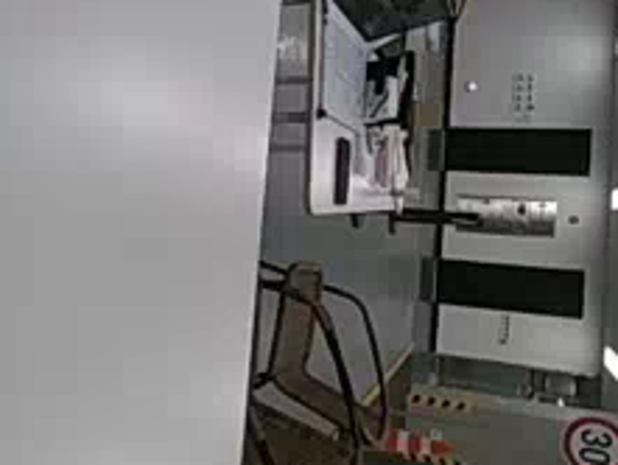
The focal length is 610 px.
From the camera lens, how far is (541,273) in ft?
31.308

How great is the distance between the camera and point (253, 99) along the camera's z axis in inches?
25.87

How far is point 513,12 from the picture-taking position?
9042 mm

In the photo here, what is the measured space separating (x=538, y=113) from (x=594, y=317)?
3167 mm

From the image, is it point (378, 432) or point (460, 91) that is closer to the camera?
point (378, 432)

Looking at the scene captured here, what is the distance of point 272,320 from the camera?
301.7cm

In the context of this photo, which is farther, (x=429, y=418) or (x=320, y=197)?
(x=429, y=418)

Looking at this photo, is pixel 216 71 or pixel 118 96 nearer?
pixel 118 96

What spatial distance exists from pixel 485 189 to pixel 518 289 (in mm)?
1640

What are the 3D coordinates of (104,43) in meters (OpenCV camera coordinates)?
(-0.143, -0.132, 0.410)

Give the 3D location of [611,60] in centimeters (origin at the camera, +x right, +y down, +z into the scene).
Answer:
(435.2, -249.7, 881.2)

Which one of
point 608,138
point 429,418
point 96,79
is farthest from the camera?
point 608,138

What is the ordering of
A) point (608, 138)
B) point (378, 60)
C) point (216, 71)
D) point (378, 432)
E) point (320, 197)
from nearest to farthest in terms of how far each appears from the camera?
point (216, 71)
point (320, 197)
point (378, 60)
point (378, 432)
point (608, 138)

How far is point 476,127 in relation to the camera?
9.484 m

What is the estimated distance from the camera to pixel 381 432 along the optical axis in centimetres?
204.5

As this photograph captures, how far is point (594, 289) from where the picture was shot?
9340 millimetres

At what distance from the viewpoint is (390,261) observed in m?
6.719

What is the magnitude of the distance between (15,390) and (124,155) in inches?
6.97

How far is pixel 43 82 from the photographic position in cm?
35.7

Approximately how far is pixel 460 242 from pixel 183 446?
9.606 metres

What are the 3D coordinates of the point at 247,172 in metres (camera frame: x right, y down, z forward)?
(-0.068, -0.066, 0.656)

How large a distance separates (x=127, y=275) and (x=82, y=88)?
14.6 cm

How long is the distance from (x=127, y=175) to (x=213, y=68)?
169 millimetres
